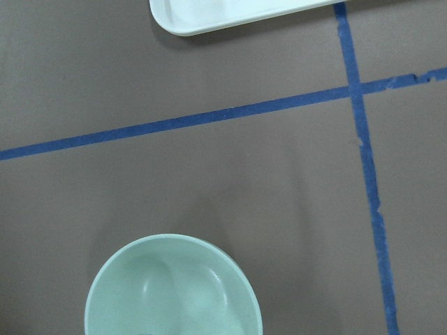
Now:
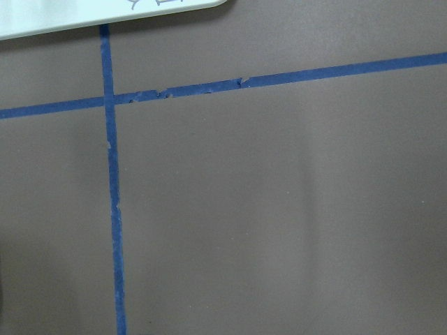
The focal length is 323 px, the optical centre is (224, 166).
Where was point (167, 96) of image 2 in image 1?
[428, 80]
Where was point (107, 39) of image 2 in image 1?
[345, 19]
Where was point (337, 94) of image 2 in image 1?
out of view
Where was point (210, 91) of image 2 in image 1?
out of view
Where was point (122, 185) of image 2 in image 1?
[382, 186]
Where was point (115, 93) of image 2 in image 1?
[362, 81]
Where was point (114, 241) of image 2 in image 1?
[379, 251]
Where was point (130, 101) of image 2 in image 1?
[383, 89]
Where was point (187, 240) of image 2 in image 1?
out of view
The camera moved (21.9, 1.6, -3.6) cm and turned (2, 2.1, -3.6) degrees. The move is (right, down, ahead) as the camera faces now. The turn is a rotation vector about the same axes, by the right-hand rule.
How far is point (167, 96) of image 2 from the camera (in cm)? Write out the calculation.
Match in image 1: (428, 80)
Lens distortion: small
Without the rotation = (428, 80) rotated by (-2, -2.1, 3.6) degrees = (415, 106)
Parallax in x = 415 - 167 = 248 px
Pixels from centre = 415 - 224 = 191 px
Depth = (focal length × move right - pixels from centre × move ahead) / parallax = (323 × 21.9 - 191 × (-3.6)) / 248 = (7073.7 - (-687.6)) / 248 = 7761.3 / 248 = 31.3 cm
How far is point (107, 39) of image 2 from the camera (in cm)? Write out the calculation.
Match in image 1: (345, 19)
Lens distortion: small
Without the rotation = (345, 19) rotated by (-2, -2.1, 3.6) degrees = (338, 41)
Parallax in x = 338 - 107 = 231 px
Pixels from centre = 338 - 224 = 114 px
Depth = (focal length × move right - pixels from centre × move ahead) / parallax = (323 × 21.9 - 114 × (-3.6)) / 231 = (7073.7 - (-410.4)) / 231 = 7484.1 / 231 = 32.4 cm
